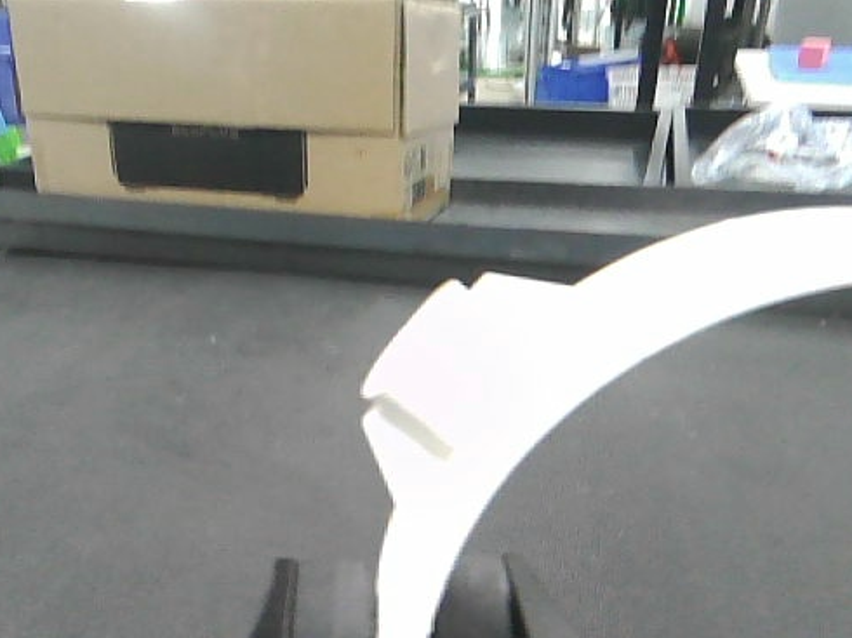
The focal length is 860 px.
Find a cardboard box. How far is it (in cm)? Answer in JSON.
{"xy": [226, 58], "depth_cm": 91.2}
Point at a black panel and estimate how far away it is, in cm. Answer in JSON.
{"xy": [209, 159], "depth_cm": 96.5}
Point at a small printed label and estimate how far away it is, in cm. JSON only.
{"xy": [418, 167], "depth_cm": 96.8}
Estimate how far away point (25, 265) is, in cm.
104.7
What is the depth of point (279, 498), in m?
0.636
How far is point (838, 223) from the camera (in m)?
0.109
